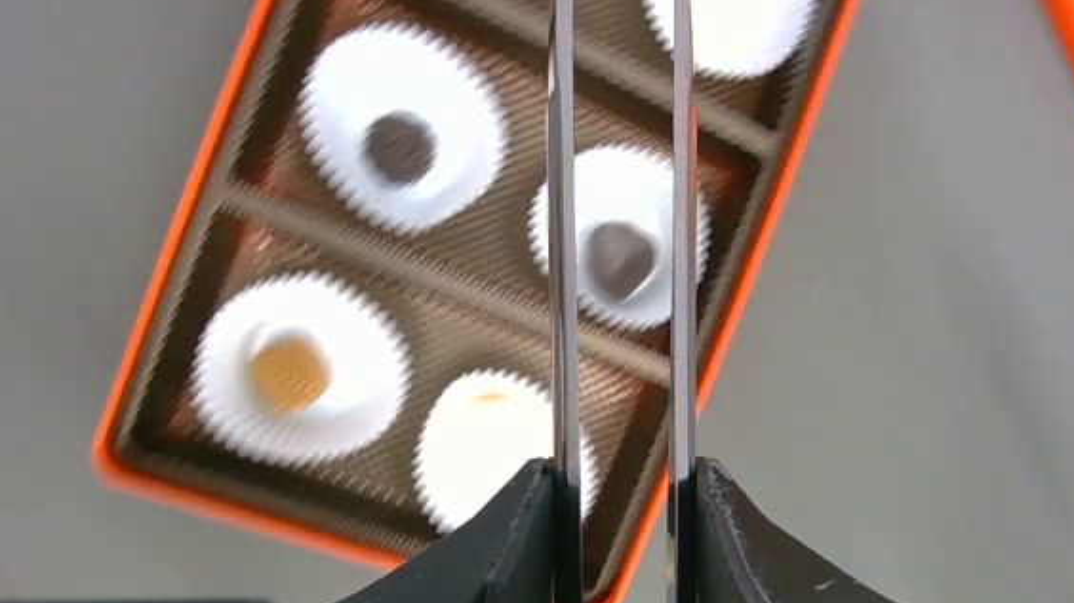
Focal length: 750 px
The horizontal direction the orange box at (124, 476) must move in the image to reach the frilled white paper cup at (377, 77) is right.
The vertical direction in the picture that takes the frilled white paper cup at (377, 77) to the orange box at (124, 476) is down.
